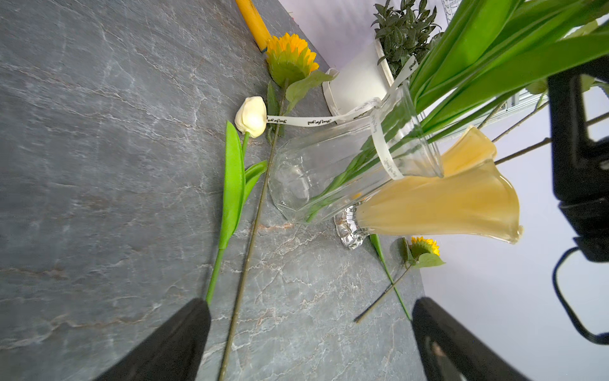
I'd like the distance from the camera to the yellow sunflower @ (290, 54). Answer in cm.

31.0 cm.

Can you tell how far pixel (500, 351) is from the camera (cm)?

56.3 cm.

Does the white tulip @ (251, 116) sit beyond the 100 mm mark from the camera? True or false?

True.

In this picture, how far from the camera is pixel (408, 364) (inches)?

17.2 in.

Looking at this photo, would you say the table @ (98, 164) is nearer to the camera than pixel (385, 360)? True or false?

True.

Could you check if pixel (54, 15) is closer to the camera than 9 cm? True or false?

False.

